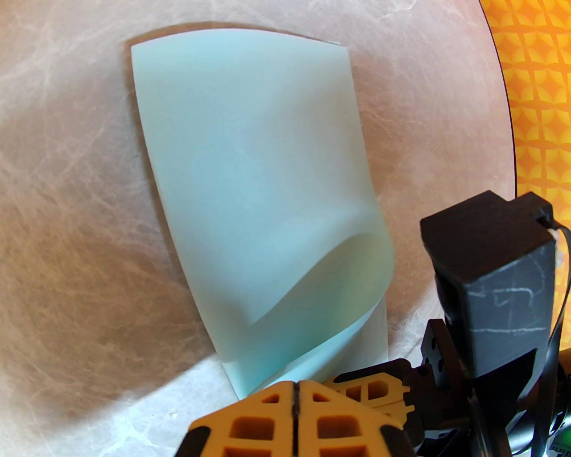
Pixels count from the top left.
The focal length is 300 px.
(1) How far is the surface at (392, 303) from the surface at (182, 213), in cm? A rough figure will do. Just the number.
Solution: 14
(2) Where along the depth axis is the surface at (280, 174), counting from the camera, in cm? A rough figure will do. Just the number.
Solution: 11
(3) What's the range from the camera to the surface at (436, 124), in cm? A rough figure will do. Just the number.
Solution: 18
(4) Which is the closer of the two, the surface at (232, 186) or the surface at (392, 303)?
Solution: surface at (232, 186)
(5) Camera distance of the surface at (117, 429), in cm? A rough figure will do. Just the number.
Solution: 8
(6) In this photo, does the surface at (182, 213) lie less than 21cm from the point the shot was taken from?
Solution: yes
